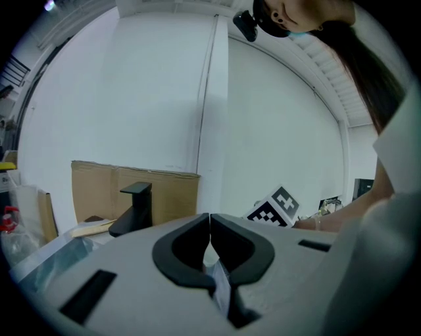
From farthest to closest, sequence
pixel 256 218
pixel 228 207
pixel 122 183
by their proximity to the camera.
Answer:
pixel 228 207, pixel 122 183, pixel 256 218

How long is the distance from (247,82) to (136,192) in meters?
1.063

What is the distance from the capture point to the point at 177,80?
364 millimetres

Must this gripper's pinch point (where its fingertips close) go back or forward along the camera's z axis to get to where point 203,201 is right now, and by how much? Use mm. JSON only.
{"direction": "forward", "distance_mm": 248}

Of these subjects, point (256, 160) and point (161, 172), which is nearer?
point (161, 172)

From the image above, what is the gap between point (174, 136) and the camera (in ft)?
1.192

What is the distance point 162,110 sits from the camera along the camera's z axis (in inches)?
13.85

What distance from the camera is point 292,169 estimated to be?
78.2 cm

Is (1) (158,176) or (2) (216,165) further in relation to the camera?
(2) (216,165)

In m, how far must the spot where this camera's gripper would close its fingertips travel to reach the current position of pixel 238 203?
0.588

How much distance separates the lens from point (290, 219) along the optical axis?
12.3 cm

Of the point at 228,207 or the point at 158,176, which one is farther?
the point at 228,207

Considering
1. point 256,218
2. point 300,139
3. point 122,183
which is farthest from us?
point 300,139

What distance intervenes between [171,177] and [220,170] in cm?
18.3

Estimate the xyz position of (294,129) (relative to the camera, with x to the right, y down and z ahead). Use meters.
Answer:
(0.868, -0.381, 0.809)

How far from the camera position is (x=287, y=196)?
0.517ft

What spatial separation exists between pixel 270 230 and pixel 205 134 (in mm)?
352

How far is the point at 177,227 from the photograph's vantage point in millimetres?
73

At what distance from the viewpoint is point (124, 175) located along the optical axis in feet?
0.960

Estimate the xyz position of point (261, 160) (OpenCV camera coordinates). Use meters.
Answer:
(0.387, -0.039, 0.690)

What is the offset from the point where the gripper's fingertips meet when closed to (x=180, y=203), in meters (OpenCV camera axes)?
(-0.112, 0.077, 0.221)

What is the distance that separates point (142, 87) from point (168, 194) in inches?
19.10

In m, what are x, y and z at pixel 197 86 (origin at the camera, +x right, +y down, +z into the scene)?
(-0.058, -0.368, 0.384)

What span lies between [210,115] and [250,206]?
0.633 metres

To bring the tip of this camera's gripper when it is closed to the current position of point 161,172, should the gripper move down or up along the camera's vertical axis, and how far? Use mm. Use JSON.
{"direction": "up", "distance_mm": 31}

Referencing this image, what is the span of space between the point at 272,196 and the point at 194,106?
421mm

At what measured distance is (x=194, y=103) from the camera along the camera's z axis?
38.1 centimetres
